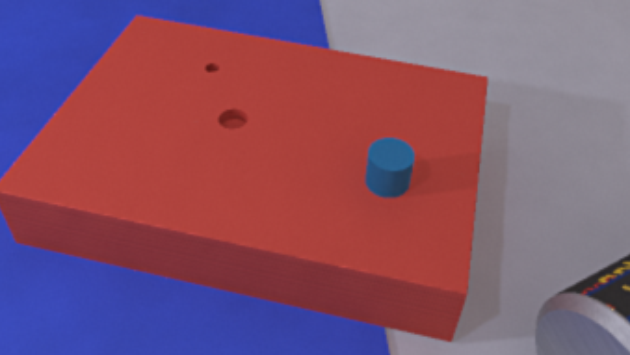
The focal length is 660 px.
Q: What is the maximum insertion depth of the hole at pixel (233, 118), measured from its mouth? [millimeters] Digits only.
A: 7
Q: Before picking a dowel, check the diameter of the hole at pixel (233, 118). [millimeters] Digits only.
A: 14
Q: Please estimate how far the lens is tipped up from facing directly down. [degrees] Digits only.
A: 43
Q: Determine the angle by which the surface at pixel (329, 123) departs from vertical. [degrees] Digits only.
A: 90
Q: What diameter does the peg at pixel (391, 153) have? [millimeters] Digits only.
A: 19
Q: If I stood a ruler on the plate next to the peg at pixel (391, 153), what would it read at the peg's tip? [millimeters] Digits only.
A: 17
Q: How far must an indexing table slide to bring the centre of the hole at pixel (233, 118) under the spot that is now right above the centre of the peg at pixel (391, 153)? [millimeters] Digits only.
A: 79
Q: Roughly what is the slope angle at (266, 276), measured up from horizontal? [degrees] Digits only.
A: 90
